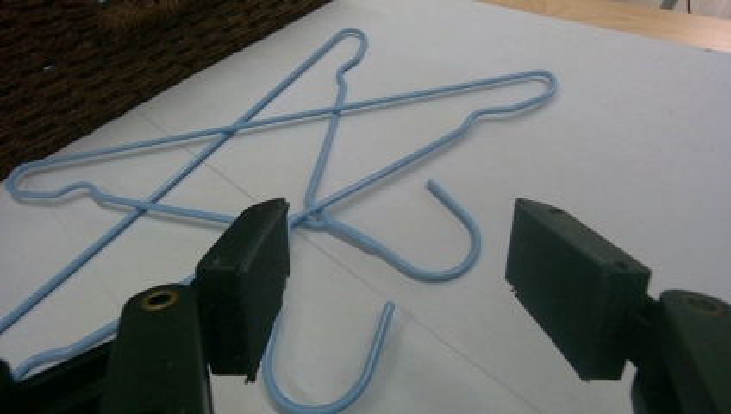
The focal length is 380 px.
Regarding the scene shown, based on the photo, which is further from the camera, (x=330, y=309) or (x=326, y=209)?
(x=326, y=209)

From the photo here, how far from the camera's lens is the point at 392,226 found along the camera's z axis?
20.9 cm

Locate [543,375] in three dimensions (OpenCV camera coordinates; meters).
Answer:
(0.074, 0.069, 0.153)

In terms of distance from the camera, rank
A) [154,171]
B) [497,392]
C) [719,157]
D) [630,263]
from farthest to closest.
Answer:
[154,171] → [719,157] → [497,392] → [630,263]

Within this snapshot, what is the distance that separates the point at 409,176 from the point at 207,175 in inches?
5.36

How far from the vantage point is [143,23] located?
291 mm

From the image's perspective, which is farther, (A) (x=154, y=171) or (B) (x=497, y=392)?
(A) (x=154, y=171)

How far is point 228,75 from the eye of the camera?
1.095 feet

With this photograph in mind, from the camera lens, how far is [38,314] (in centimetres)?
20.0

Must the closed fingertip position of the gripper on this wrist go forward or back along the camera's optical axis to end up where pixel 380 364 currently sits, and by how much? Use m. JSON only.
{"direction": "forward", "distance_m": 0.051}

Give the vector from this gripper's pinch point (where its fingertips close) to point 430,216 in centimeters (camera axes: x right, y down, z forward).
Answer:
(2.8, -0.1, 9.8)

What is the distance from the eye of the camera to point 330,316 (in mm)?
181

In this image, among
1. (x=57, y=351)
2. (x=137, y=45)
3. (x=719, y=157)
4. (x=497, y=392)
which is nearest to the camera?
(x=497, y=392)

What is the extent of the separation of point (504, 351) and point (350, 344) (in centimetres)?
6.7

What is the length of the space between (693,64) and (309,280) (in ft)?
1.005

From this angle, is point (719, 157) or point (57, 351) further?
point (719, 157)

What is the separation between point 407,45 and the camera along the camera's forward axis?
328mm

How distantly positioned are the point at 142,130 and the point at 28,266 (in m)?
0.124

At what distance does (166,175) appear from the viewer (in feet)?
0.849

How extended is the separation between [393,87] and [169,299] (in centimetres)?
25.7

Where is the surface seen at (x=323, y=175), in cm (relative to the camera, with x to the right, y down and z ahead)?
(-2.7, -2.0, 24.1)

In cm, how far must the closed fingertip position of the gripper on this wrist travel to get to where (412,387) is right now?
8.3

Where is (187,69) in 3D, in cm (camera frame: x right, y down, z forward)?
(-15.9, -12.2, 33.4)

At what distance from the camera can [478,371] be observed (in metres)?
0.157

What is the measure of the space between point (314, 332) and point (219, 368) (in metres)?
0.107

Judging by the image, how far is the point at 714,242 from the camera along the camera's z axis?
0.590ft

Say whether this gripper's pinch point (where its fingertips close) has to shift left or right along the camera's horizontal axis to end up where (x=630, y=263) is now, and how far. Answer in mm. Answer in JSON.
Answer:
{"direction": "right", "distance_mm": 39}
